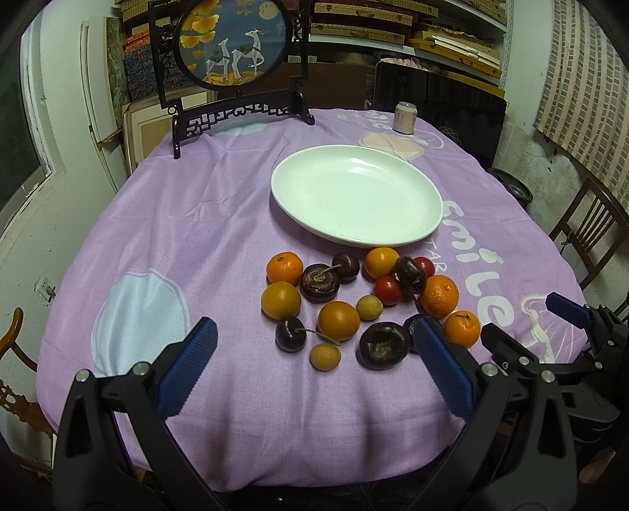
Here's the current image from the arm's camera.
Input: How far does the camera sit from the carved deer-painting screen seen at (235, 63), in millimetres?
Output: Approx. 449mm.
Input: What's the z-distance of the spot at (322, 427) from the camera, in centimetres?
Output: Approx. 15cm.
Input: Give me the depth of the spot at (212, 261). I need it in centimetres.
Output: Approx. 26cm.
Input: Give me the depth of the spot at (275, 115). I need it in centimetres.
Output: Approx. 63cm.
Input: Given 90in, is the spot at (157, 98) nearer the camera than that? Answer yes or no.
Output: Yes.
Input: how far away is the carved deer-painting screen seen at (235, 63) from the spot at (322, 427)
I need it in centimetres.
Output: Approx. 71cm.
